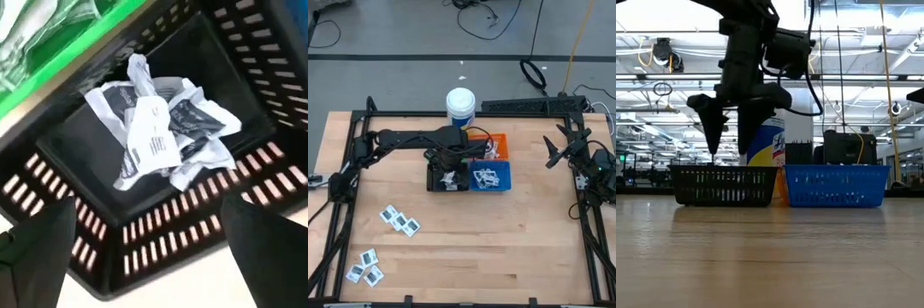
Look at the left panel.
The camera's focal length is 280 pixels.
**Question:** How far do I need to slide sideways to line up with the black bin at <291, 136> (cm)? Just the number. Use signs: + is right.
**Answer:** 8.3

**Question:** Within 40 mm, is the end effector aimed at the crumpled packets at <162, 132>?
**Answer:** yep

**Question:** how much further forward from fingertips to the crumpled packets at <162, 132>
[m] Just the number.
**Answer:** 0.036

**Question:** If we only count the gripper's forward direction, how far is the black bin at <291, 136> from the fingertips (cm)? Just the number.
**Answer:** 5.0

